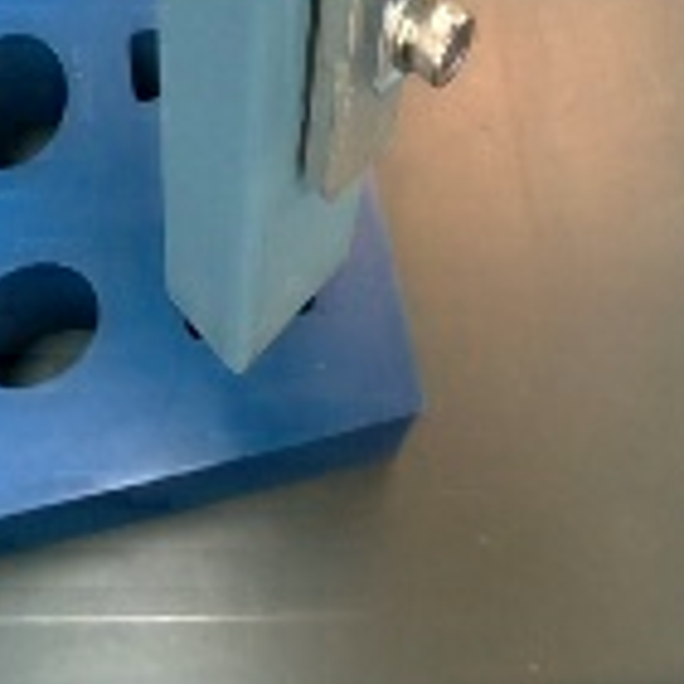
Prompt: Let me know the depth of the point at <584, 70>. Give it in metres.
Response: 0.34 m

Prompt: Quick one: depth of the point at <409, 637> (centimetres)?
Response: 27 cm

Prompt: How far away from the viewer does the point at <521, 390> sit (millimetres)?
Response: 302 mm

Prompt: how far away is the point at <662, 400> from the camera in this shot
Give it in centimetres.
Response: 31 cm

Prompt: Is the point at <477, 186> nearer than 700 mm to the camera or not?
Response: yes

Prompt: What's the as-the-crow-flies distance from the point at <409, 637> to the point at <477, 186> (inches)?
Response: 5 in

